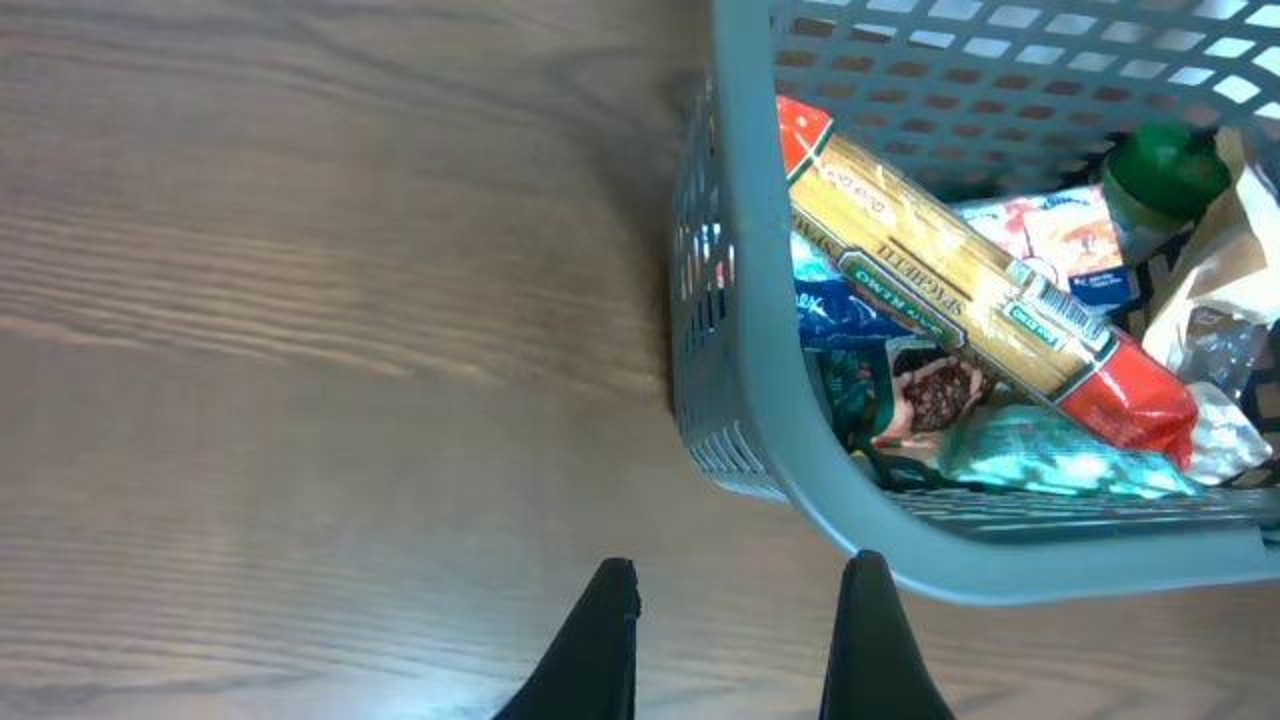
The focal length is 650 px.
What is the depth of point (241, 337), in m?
0.408
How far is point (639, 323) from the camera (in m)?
0.464
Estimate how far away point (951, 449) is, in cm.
39.1
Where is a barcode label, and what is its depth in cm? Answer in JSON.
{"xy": [1047, 299], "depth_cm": 32.1}
